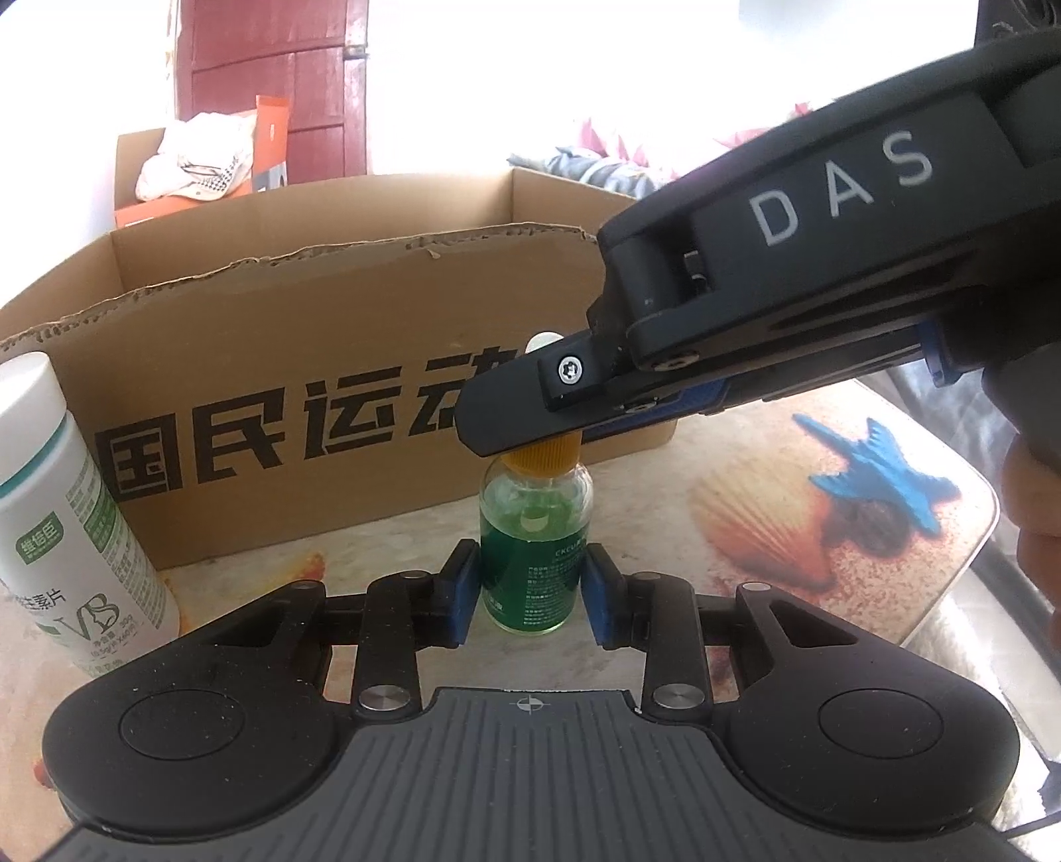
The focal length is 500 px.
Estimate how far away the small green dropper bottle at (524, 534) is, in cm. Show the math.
Physical span ≈ 2.7 cm
Opposite edges: (480, 534), (587, 534)
Apparent span = 587 - 480 = 107 px
Depth = focal length × physical span / apparent span = 500 × 2.7 / 107 = 12.6 cm
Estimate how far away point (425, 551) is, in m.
0.182
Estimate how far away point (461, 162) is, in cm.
180.5
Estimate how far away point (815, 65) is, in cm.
154.7
